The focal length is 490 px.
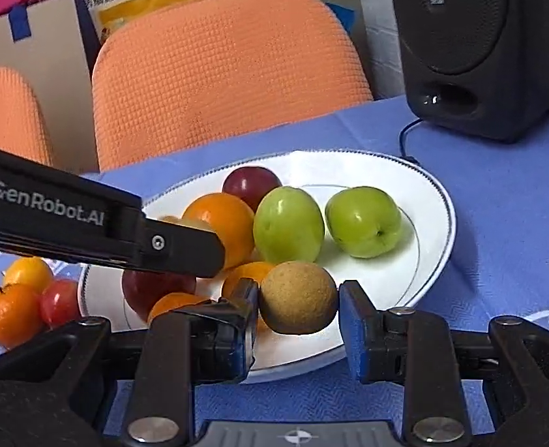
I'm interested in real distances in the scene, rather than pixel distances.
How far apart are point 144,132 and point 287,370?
1.610 feet

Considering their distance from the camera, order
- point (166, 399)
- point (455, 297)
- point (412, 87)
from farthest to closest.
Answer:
point (412, 87)
point (455, 297)
point (166, 399)

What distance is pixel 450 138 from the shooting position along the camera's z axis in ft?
1.26

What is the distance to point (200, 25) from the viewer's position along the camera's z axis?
59.2 centimetres

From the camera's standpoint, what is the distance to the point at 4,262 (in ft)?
1.20

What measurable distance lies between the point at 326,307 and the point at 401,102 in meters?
0.40

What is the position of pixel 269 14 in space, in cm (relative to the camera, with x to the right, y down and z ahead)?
(-0.8, -27.0, 59.5)

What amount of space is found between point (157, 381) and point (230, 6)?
0.60 metres

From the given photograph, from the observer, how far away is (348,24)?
0.98m

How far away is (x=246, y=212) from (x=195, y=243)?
11.3 cm

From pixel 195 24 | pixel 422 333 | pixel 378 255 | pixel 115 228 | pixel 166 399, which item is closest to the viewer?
pixel 166 399

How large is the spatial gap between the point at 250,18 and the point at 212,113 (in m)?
0.14

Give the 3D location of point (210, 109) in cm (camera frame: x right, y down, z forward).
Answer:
(-8.3, -14.4, 60.9)

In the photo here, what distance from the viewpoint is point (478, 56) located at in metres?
0.31

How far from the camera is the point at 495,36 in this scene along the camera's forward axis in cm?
29.4

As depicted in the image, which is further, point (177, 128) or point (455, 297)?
point (177, 128)

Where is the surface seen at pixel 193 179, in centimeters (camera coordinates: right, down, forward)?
(-5.7, -3.0, 33.9)

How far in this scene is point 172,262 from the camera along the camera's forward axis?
5.64 inches

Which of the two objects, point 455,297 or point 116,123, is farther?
point 116,123

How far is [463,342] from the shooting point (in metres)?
0.09

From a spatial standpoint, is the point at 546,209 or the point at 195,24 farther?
the point at 195,24

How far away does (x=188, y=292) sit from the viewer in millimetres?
247

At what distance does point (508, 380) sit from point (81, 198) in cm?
10.3
